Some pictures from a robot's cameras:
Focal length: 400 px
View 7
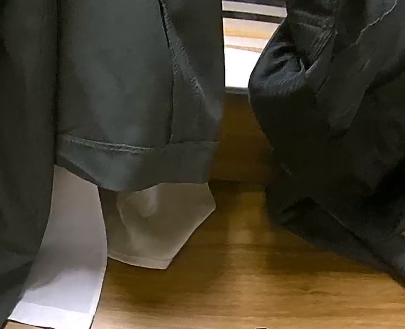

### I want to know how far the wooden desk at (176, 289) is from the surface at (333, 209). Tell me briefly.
approx 0.181m

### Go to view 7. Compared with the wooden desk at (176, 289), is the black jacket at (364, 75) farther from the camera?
nope

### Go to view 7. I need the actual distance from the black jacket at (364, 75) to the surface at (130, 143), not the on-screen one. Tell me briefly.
About 0.197m apart.

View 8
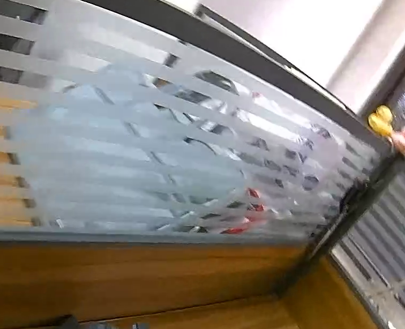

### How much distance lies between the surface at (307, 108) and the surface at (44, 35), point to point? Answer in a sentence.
I get 0.299m.

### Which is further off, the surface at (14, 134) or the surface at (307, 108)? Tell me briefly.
The surface at (307, 108).

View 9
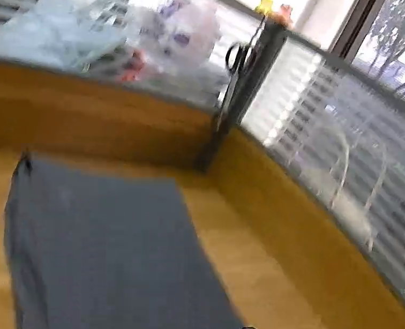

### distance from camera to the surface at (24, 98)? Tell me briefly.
Roughly 0.558m from the viewpoint.

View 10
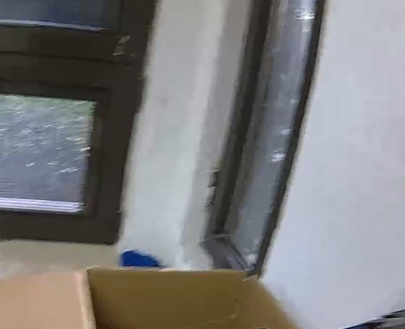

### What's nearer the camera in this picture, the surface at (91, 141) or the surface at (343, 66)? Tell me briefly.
Looks like the surface at (343, 66).

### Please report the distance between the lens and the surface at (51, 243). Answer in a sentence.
It's 1.067m away.

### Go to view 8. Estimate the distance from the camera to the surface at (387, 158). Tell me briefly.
Estimated at 0.625m.

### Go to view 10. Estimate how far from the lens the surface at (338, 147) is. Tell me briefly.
Estimated at 0.523m.

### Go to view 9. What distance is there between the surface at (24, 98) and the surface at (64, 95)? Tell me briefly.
roughly 0.062m

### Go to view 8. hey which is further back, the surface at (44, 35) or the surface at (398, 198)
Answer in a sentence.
The surface at (398, 198) is farther.

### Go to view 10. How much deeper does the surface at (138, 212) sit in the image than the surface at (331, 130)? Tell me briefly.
Just about 0.536m.

